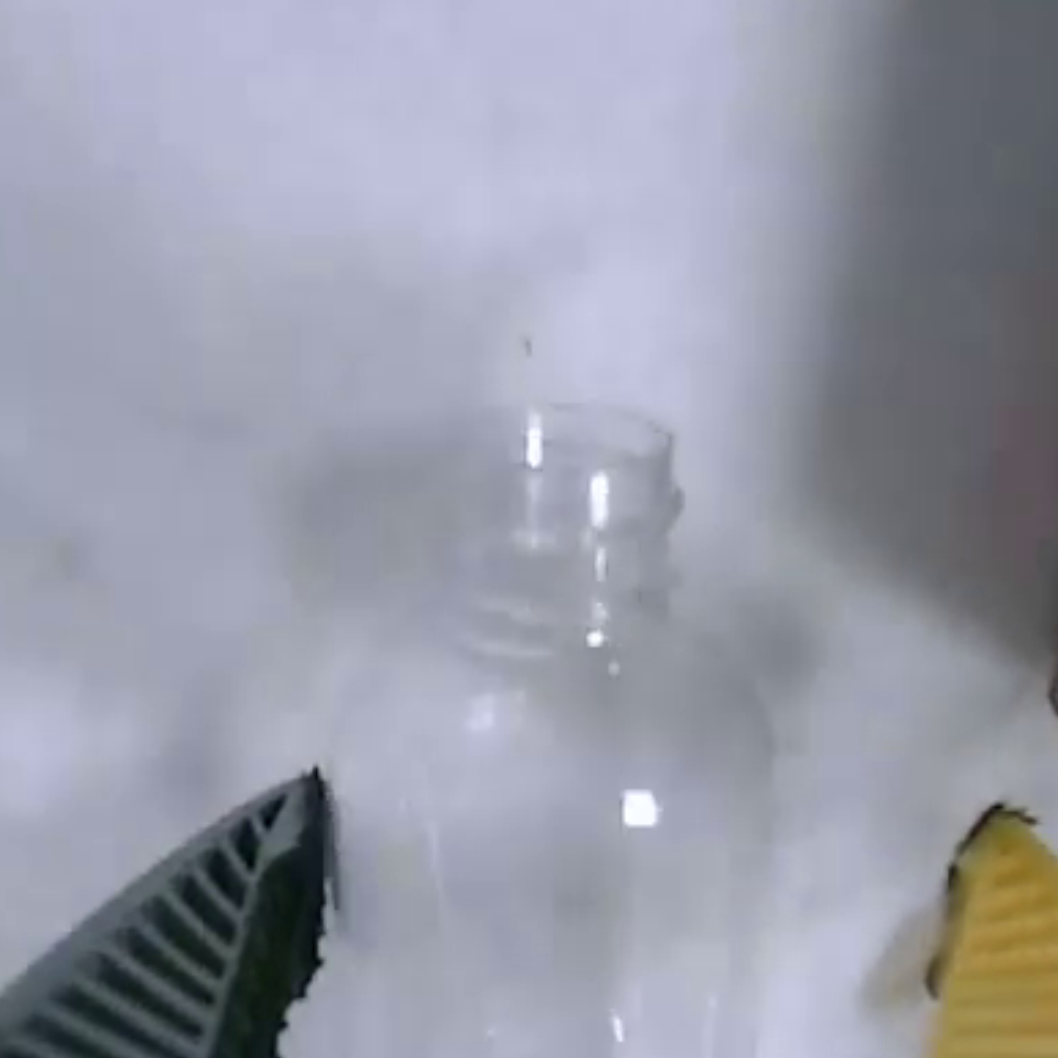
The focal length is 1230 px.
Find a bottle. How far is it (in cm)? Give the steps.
Position in the image: (546, 774)
Edges: (341, 844), (766, 844)
Apparent span = 766 - 341 = 425 px
Real span ≈ 4.7 cm
Depth = focal length · real span / apparent span = 1230 · 4.7 / 425 = 13.6 cm
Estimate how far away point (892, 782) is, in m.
0.134
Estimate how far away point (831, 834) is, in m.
0.137
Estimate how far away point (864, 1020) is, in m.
0.148
